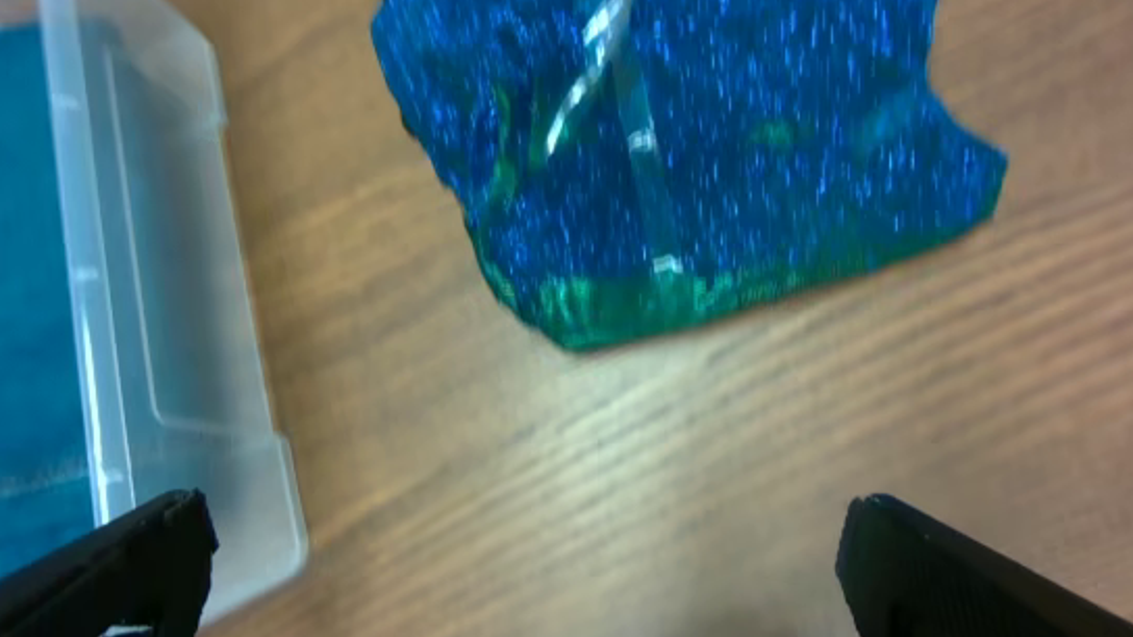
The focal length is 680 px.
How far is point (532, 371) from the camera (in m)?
0.343
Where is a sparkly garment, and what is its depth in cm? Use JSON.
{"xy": [700, 148], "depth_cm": 27.8}
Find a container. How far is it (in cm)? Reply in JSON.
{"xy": [53, 442], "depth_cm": 34.0}
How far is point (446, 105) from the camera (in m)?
0.301
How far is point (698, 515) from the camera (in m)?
0.309
